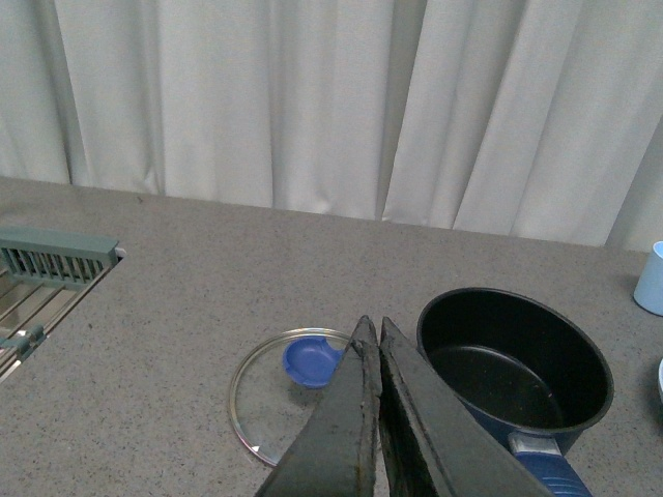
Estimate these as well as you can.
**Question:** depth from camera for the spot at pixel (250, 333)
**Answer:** It's about 48.3 centimeters away.

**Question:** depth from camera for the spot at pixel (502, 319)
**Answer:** It's about 44.7 centimeters away.

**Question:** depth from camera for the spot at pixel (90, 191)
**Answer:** It's about 75.9 centimeters away.

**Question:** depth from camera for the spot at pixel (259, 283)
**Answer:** It's about 56.6 centimeters away.

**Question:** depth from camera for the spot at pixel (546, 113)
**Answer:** It's about 59.4 centimeters away.

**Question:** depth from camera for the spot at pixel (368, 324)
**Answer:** It's about 9.8 centimeters away.

